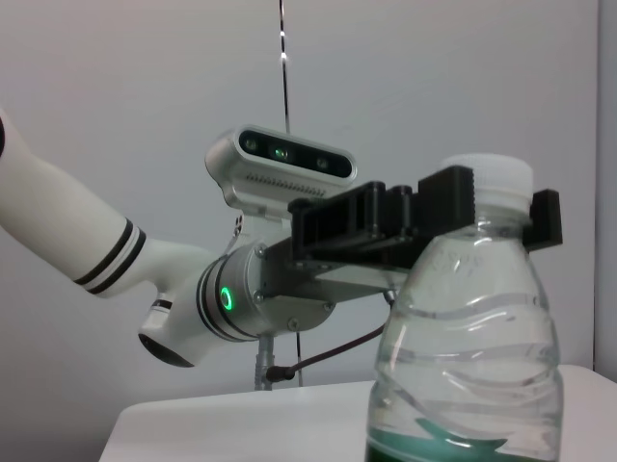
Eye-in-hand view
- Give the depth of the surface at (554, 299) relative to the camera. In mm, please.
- 803 mm.
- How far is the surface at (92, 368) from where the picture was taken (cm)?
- 72.2 cm.
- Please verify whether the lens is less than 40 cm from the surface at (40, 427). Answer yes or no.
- No.
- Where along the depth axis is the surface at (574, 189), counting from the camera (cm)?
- 78.5 cm.
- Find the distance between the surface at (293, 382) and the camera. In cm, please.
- 77.2 cm.
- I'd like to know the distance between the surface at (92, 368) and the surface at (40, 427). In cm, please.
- 9.5 cm.
